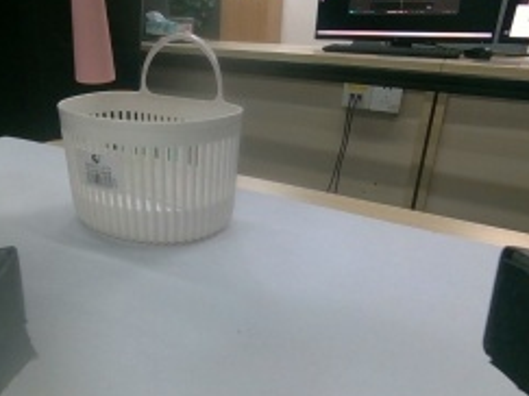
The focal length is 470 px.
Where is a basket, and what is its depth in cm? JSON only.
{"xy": [151, 166], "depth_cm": 34.8}
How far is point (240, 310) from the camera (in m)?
0.301
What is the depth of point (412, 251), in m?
0.376
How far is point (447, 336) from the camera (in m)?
0.278
